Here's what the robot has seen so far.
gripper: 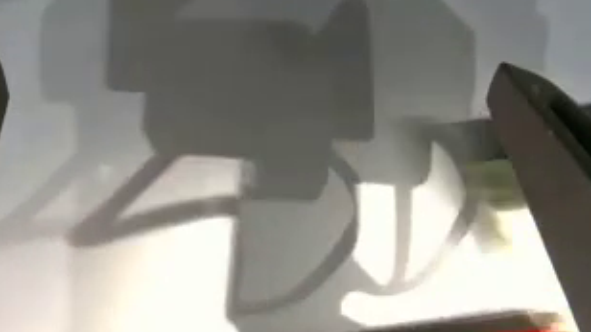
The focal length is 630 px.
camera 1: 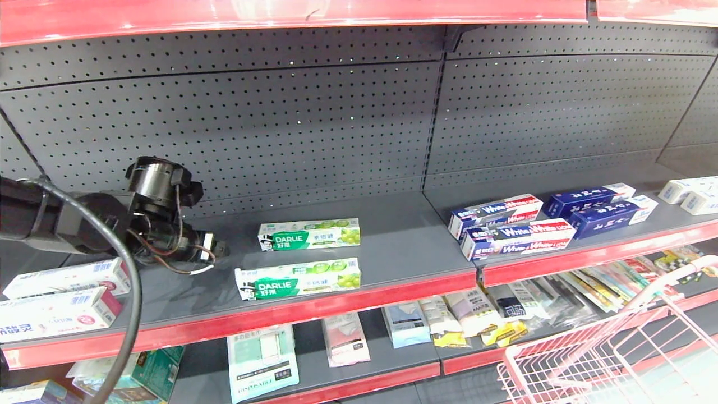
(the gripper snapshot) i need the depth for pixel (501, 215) 21.0 cm
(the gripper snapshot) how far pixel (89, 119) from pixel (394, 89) 10.1 cm
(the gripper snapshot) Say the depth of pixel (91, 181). 20.8 cm
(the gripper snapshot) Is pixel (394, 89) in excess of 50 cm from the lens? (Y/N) N
